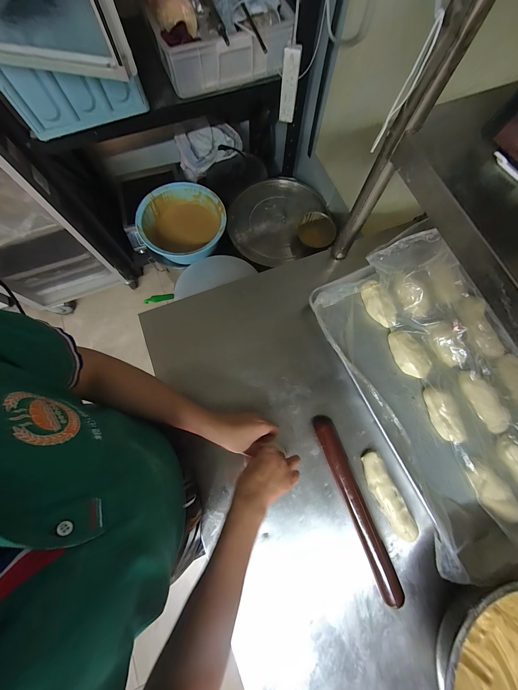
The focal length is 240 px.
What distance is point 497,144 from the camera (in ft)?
1.001

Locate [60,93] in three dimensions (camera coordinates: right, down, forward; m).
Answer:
(-0.593, -0.751, 0.725)

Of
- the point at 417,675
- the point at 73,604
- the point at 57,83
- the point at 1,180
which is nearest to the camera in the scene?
the point at 73,604

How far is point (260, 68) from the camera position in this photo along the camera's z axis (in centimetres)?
78.6

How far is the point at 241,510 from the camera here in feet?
1.146

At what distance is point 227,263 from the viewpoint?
1.123 metres

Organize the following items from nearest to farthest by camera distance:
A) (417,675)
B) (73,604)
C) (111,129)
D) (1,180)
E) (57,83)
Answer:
1. (73,604)
2. (417,675)
3. (57,83)
4. (111,129)
5. (1,180)

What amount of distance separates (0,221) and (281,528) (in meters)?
1.417

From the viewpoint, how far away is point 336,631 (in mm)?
442

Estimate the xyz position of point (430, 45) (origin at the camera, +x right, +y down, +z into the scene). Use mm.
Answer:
(184, -322, 261)

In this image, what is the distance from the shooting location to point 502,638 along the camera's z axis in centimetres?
41.5

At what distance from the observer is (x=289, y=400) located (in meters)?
0.523

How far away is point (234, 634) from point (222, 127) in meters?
1.944

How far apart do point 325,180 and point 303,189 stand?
0.476ft

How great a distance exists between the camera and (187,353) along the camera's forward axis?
1.877ft

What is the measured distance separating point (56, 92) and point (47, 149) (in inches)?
7.53

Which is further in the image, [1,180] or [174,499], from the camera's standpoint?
[1,180]

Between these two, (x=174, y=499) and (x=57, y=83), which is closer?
(x=174, y=499)

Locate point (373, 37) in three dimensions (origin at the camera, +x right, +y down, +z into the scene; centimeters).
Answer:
(32.1, -86.5, 68.1)

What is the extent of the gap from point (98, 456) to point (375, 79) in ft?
4.040

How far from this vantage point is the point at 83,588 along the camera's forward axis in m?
0.162

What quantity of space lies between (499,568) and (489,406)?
0.280 m

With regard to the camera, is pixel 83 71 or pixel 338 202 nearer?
pixel 83 71
